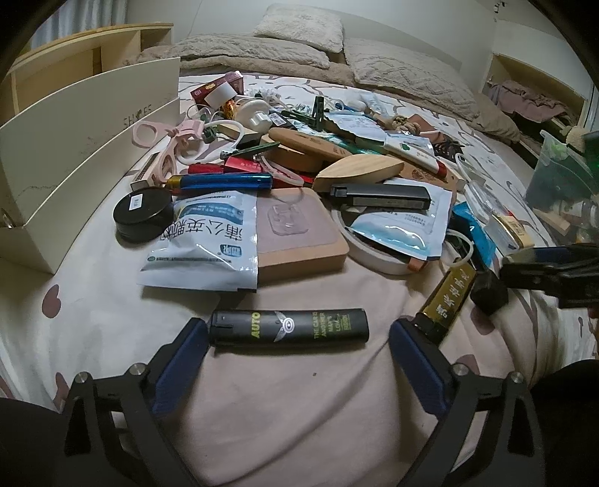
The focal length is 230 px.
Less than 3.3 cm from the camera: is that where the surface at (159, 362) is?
no
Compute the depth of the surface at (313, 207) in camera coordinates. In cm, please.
16.1 cm
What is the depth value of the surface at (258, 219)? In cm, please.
14.4 cm
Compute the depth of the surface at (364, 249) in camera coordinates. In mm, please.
142 mm
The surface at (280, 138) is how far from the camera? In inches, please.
7.7 in
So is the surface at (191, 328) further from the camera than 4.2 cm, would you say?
yes
